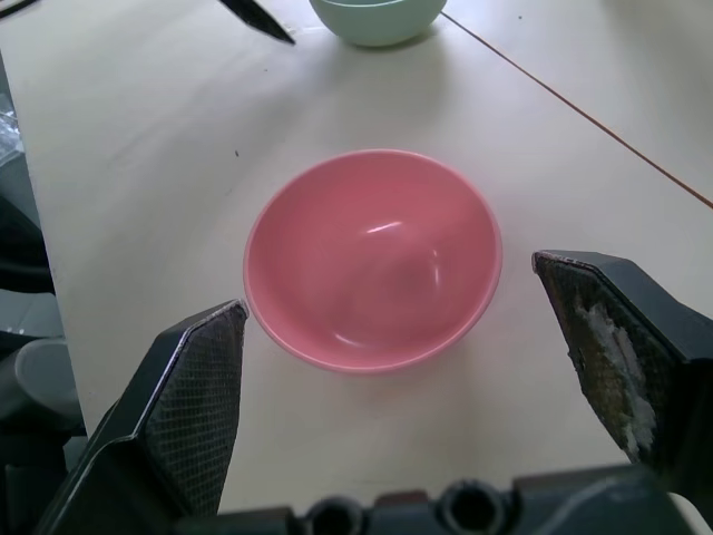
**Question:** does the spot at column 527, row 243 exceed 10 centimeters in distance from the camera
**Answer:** Yes

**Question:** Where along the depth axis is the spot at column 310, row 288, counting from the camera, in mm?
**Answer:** 248

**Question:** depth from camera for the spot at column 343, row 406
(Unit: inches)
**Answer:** 8.5

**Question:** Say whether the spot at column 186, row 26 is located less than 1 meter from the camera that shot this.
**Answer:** Yes

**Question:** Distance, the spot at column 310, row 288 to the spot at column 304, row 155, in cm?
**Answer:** 11.9

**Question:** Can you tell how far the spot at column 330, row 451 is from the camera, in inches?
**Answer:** 8.2

